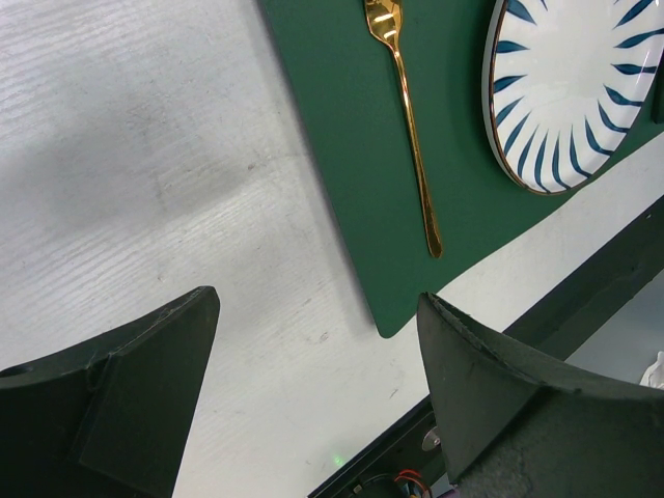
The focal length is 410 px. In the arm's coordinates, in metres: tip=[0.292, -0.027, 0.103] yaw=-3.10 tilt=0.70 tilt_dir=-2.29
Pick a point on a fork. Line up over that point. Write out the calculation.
Fork: at (410, 125)
Where the gripper would land: (240, 228)
Gap right in the image ≈ 0.110 m
Gap up in the image ≈ 0.049 m
Image right, in the arm's axes = (cos(yaw), sin(yaw)) = (cos(-3.10), sin(-3.10)) = (-0.999, -0.042)
Image up, in the arm's axes = (-sin(yaw), cos(yaw)) = (0.042, -0.999)
Move = gap right × image right + gap up × image up = 0.110 × (-0.999, -0.042) + 0.049 × (0.042, -0.999) = (-0.108, -0.054) m
Target = tip + move = (0.292, -0.027) + (-0.108, -0.054) = (0.184, -0.081) m
Length of the move = √((-0.108)² + (-0.054)²) = 0.121 m
Lined up before the move (within 0.02 m)? 0.121 ≥ 0.02, so no
